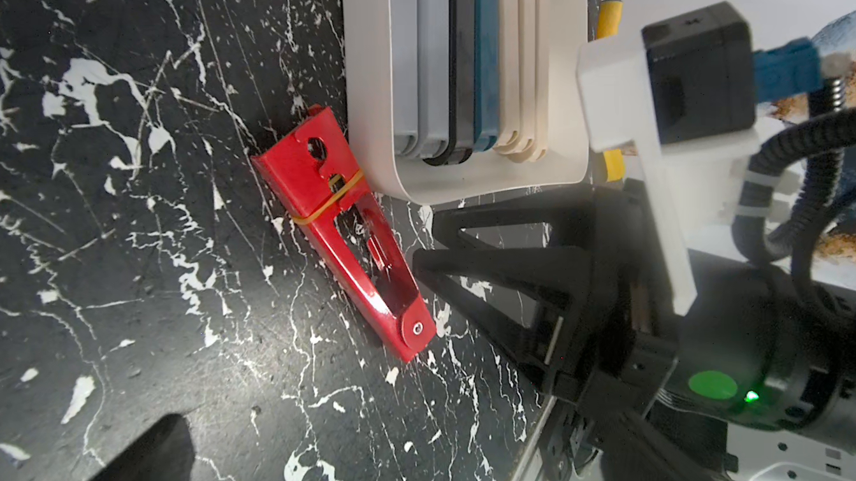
Should the hand be moved left or right to match up with the white storage box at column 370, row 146? Tell me briefly. Answer: Going by the photo, left.
find the forward offset of the white storage box from the fingertips along the tool axis
Report lengths in centimeters. Answer in a sentence. Answer: It's 14.6 cm.
